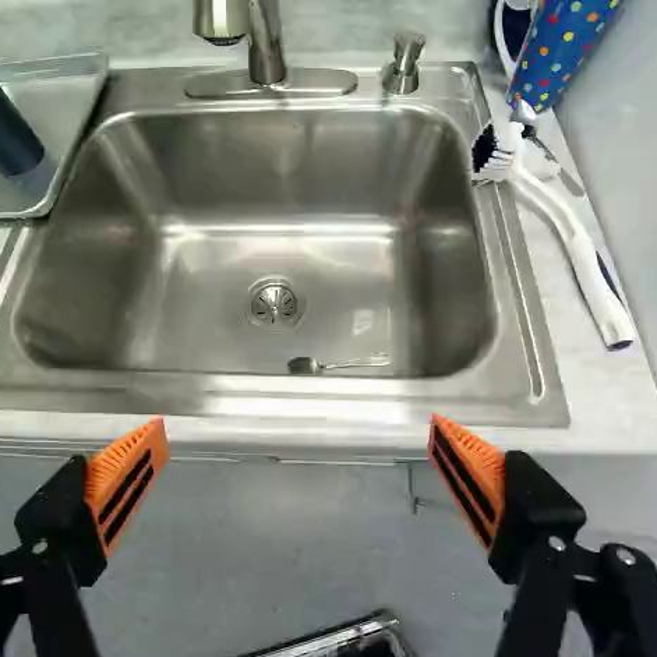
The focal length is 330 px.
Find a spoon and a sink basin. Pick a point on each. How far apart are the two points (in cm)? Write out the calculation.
Spoon: at (382, 361), depth ≈ 55.7 cm
Sink basin: at (221, 240), depth ≈ 65.5 cm
Offset in the image plane ≈ 37.3 cm
Depth offset = 65.5 - 55.7 = 9.8 cm
Straight-line distance = √(offset in the image plane² + depth offset²) = √(37.3² + 9.8²) = 38.6 cm
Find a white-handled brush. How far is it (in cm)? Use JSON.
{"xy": [497, 156], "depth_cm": 37.0}
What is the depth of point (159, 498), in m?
1.083
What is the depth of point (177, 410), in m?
0.329
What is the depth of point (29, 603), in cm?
8.8
